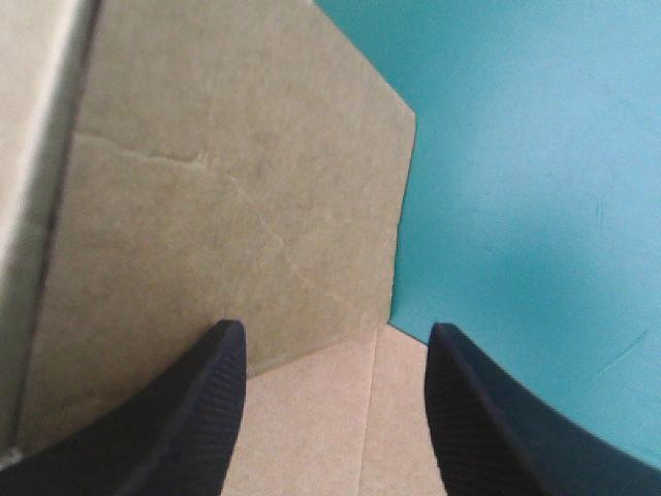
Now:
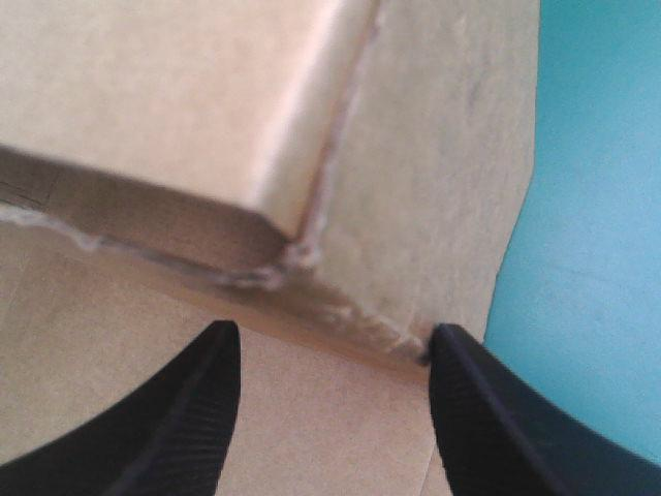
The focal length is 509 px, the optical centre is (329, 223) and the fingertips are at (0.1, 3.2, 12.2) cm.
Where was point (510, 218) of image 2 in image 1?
[396, 178]
